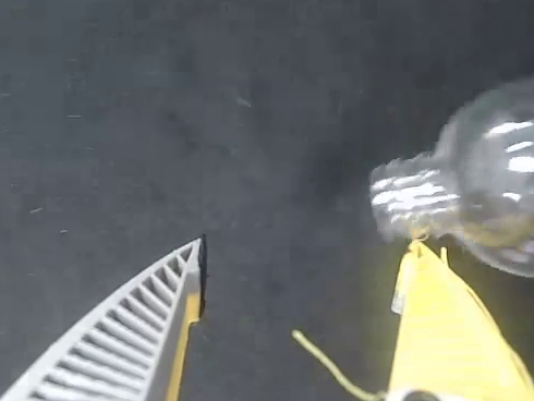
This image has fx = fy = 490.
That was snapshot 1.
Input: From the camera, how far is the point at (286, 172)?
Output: Around 15.8 centimeters.
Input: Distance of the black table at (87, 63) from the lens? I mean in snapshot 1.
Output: Around 18.0 centimeters.
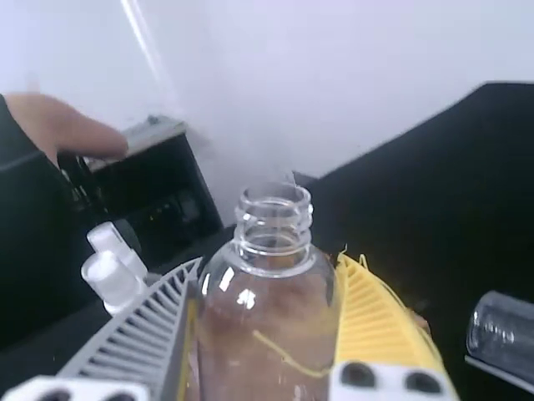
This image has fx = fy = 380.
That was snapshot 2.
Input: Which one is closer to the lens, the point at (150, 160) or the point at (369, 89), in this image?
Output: The point at (369, 89).
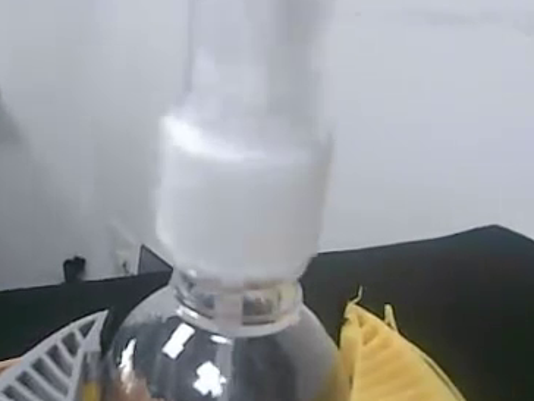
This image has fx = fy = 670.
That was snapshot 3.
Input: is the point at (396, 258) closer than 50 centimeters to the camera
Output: Nope.
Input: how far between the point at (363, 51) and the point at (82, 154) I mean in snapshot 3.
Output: Around 98.9 centimeters.
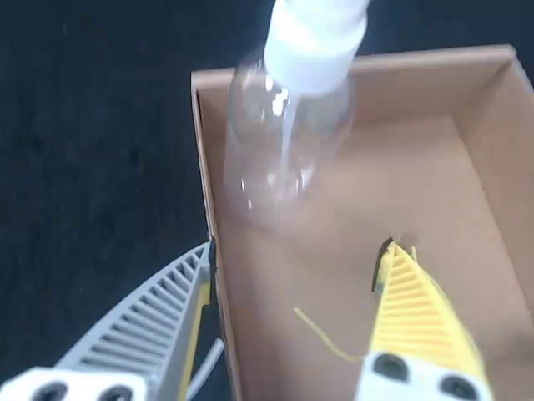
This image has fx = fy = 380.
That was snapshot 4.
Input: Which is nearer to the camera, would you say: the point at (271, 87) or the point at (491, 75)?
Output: The point at (271, 87).
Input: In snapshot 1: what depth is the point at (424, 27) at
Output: Around 13.2 centimeters.
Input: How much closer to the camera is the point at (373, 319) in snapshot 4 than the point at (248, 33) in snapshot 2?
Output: 96.5 centimeters.
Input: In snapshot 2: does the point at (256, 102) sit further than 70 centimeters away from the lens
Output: Yep.
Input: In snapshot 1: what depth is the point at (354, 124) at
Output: Around 14.6 centimeters.
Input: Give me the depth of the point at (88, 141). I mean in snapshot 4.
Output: Around 21.7 centimeters.
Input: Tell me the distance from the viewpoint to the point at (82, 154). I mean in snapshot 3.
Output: Around 172.8 centimeters.
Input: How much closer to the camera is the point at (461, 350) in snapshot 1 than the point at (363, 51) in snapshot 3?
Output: 87.2 centimeters.
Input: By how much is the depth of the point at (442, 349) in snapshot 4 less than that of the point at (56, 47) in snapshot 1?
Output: 10.0 centimeters.
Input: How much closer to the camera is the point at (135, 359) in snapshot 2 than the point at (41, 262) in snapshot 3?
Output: 168.0 centimeters.
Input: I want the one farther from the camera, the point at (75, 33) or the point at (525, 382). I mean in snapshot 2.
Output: The point at (75, 33).
